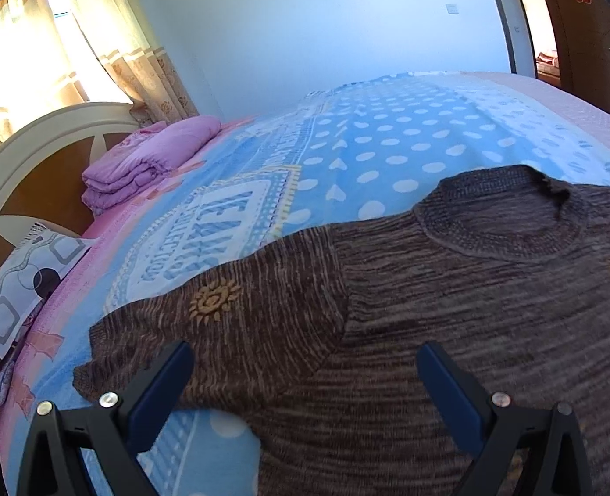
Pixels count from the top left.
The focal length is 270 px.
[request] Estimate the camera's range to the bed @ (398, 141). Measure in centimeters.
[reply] 38.7 cm
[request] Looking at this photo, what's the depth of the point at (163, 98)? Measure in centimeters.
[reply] 121.7 cm
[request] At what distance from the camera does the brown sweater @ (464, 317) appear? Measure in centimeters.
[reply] 14.6 cm
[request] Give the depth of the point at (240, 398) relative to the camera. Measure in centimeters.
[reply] 14.2 cm
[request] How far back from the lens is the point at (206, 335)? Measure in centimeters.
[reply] 20.3 cm
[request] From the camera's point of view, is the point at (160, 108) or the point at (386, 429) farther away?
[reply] The point at (160, 108)
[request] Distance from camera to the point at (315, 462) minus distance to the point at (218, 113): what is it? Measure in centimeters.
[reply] -187.4 cm
